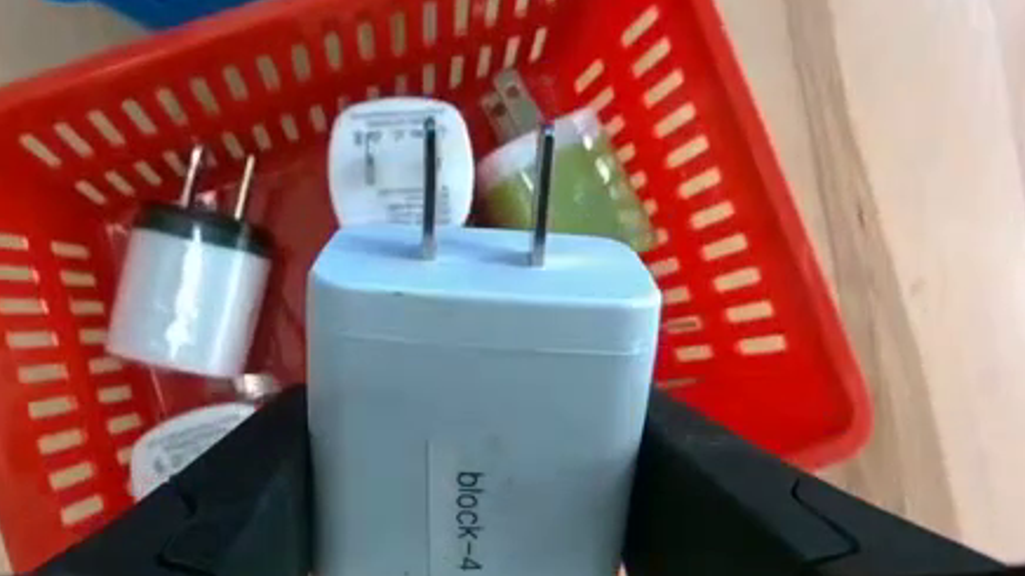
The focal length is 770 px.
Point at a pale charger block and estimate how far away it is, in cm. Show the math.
Location: (473, 429)
Opposite edges: (310, 413), (640, 441)
Span in pixels = sqrt((640 - 310)**2 + (441 - 413)**2) = 331 px
True span ~ 3.7 cm
Distance from the camera = focal length * true span / span in pixels = 770 * 3.7 / 331 = 8.6 cm
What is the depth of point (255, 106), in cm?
16.8
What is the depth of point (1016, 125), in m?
0.203
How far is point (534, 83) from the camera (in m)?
0.194
